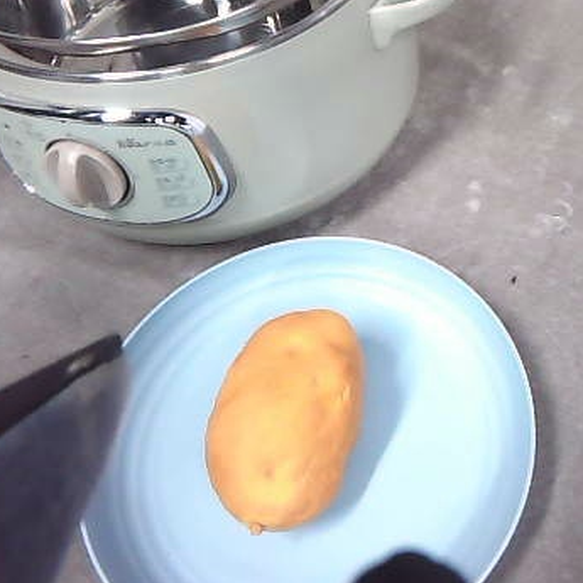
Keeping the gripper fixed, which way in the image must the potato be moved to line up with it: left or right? right
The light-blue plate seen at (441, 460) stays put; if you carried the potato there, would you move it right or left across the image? right
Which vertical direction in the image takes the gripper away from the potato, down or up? up
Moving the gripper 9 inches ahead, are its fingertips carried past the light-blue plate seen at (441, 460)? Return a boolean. true
